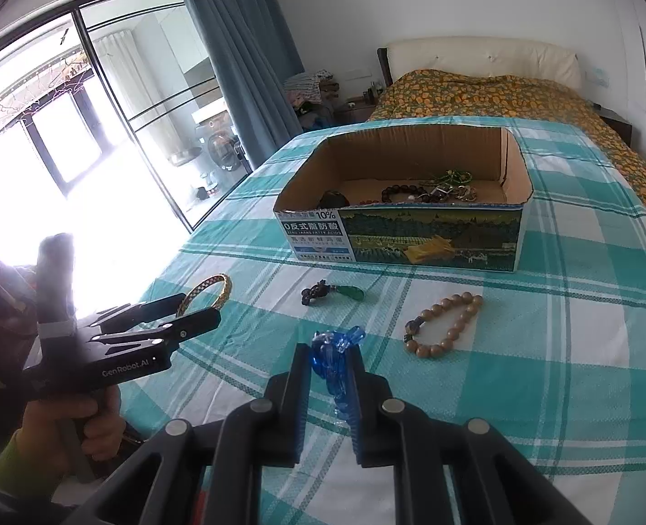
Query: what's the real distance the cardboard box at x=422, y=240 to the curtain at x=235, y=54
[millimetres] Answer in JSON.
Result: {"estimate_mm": 1903}
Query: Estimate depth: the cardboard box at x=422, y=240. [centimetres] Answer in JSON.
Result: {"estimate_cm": 26.5}
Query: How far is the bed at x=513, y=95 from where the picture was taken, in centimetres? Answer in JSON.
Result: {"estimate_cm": 133.3}
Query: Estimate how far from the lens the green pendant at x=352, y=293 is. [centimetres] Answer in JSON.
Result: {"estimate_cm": 28.9}
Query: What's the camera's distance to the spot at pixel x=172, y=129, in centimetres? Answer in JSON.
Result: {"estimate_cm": 259.1}
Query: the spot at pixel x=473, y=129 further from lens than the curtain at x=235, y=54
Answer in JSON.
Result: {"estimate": false}
